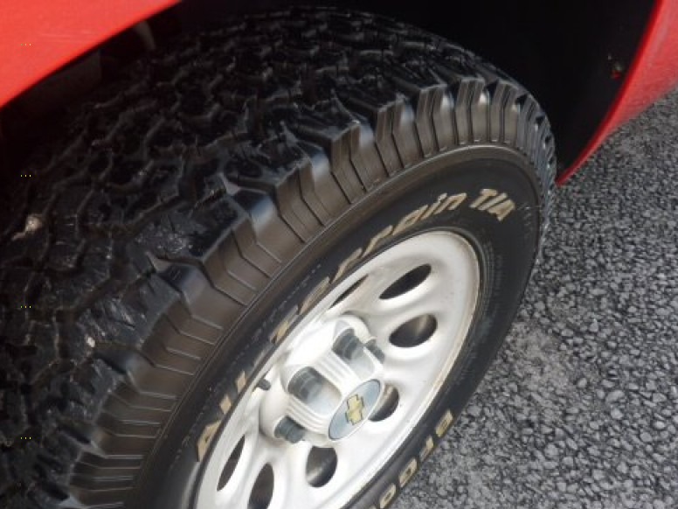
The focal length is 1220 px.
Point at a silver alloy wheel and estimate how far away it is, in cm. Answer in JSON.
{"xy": [336, 398], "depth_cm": 136.1}
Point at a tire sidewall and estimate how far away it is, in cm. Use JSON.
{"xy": [175, 469], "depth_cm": 115.3}
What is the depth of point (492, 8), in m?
1.486
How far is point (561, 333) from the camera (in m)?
1.839
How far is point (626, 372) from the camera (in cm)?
179.0
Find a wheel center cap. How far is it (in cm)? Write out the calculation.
Location: (355, 409)
Edges: (331, 439), (378, 380)
Size in pixels = sqrt((378 - 331)^2 + (439 - 380)^2) = 75 px
Physical size ≈ 8.6 cm
Depth = focal length * physical size / size in pixels = 1220 * 8.6 / 75 = 139.9 cm
